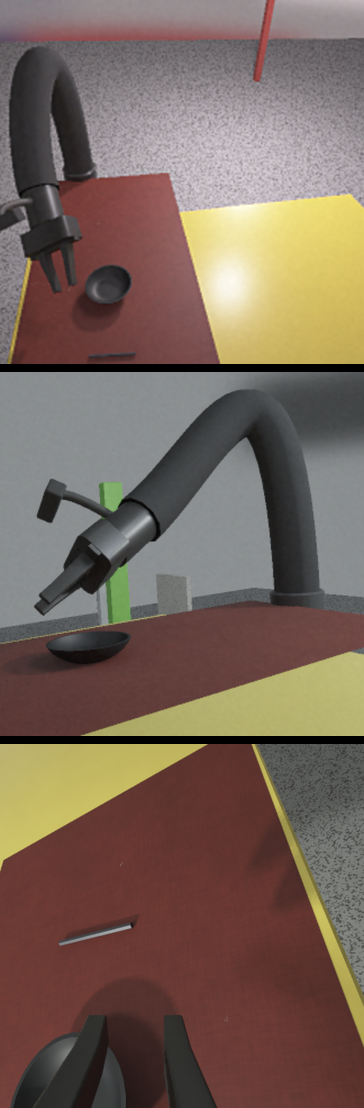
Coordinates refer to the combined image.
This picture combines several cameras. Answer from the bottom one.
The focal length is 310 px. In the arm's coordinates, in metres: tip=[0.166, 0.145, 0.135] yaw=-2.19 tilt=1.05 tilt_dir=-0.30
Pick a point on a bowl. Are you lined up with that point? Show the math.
Bowl: pixel (103, 1102)
Going straight down, the gripper lands at: (186, 1051)
Error right in the picture: about -0.053 m
Error up in the picture: about -0.026 m
Picture right, in the arm's axes = (cos(yaw), sin(yaw)) = (cos(-2.19), sin(-2.19)) = (-0.580, -0.814)
Picture up, in the arm's axes = (-sin(yaw), cos(yaw)) = (0.814, -0.580)
Move = error right * picture right + error up * picture up = -0.053 * (-0.580, -0.814) + (-0.026) * (0.814, -0.580) = (0.010, 0.058) m
New position = tip + move = (0.166, 0.145) + (0.010, 0.058) = (0.176, 0.203) m
Length of the move = sqrt(0.010^2 + 0.058^2) = 0.059 m
Lined up (within 0.02 m)? 0.059 >= 0.02, so no
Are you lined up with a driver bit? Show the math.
Driver bit: pixel (97, 934)
Going straight down, the gripper lands at: (186, 1051)
Error right in the picture: about -0.073 m
Error up in the picture: about 0.097 m
Picture right, in the arm's axes = (cos(yaw), sin(yaw)) = (cos(-2.19), sin(-2.19)) = (-0.580, -0.814)
Picture up, in the arm's axes = (-sin(yaw), cos(yaw)) = (0.814, -0.580)
Move = error right * picture right + error up * picture up = -0.073 * (-0.580, -0.814) + 0.097 * (0.814, -0.580) = (0.121, 0.003) m
New position = tip + move = (0.166, 0.145) + (0.121, 0.003) = (0.287, 0.148) m
Length of the move = sqrt(0.121^2 + 0.003^2) = 0.121 m
Lined up (within 0.02 m)? 0.121 >= 0.02, so no
